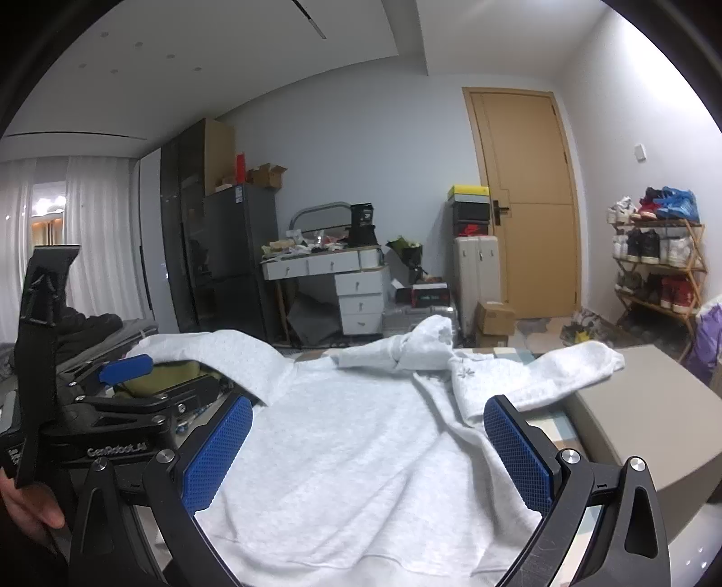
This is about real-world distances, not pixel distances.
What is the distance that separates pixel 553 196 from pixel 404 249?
1453 millimetres

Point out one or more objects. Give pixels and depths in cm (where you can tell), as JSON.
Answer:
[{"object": "hoodie", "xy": [361, 443], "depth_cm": 39.9}, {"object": "grey box", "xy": [645, 406]}, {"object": "olive garment", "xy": [176, 372]}]

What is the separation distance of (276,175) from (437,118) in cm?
158.2

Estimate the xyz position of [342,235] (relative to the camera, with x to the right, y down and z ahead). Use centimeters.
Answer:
(-21.8, -62.9, 229.2)

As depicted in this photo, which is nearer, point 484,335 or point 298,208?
point 484,335

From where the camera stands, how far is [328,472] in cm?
33.9

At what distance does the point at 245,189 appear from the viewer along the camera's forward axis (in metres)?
2.030

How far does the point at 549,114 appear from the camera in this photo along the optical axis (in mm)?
1728

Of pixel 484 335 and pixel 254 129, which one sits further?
pixel 254 129

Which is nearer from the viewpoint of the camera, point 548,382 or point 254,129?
point 548,382

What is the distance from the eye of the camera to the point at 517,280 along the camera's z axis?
2.112 metres

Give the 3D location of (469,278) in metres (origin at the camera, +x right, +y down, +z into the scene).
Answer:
(0.646, -0.209, 1.720)

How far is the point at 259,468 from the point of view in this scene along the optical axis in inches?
13.97

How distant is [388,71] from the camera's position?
195.5 cm

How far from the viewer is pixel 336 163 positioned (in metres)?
2.275

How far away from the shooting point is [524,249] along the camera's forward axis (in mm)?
2052

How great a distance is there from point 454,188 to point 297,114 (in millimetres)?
1784

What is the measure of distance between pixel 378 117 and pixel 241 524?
275.3 centimetres
